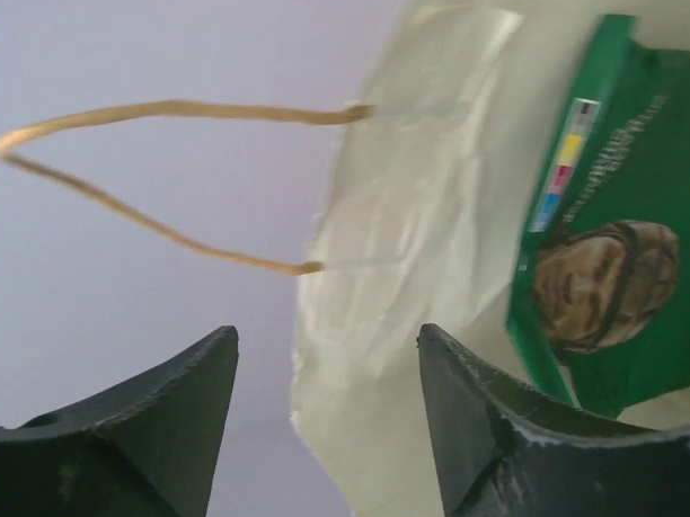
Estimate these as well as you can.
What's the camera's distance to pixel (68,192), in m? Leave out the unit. 0.345
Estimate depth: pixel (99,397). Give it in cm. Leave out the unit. 8.6
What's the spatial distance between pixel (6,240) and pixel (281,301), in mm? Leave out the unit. 246
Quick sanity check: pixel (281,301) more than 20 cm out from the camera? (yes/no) yes
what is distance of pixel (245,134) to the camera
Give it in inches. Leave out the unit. 15.6
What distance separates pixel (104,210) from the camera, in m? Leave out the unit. 0.362
